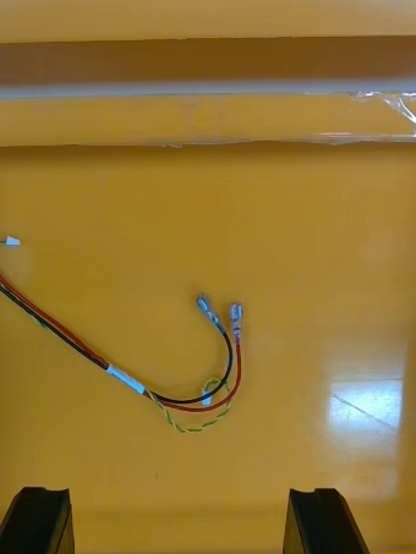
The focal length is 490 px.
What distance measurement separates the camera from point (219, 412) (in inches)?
11.08

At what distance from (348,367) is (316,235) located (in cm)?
8.2

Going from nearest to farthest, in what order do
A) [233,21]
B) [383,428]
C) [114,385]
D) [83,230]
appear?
[233,21] → [83,230] → [114,385] → [383,428]

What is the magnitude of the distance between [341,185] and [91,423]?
0.192 m

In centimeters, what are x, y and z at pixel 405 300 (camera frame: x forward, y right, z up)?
(26.0, 10.4, -1.2)

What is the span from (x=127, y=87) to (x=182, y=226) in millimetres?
69

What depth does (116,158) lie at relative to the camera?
222 mm

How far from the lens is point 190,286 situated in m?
0.249

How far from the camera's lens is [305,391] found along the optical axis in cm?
28.0

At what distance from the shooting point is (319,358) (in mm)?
271

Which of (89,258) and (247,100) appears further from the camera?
(89,258)

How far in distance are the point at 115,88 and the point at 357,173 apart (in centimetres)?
11.9

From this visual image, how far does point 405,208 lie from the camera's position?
9.49 inches

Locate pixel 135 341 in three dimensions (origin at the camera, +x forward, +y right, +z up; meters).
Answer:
(0.261, -0.040, -0.035)

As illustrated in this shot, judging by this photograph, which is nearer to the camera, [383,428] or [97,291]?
[97,291]

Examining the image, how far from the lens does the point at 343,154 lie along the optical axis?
22.9 centimetres

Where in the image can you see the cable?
(126, 379)

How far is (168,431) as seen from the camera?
0.937ft
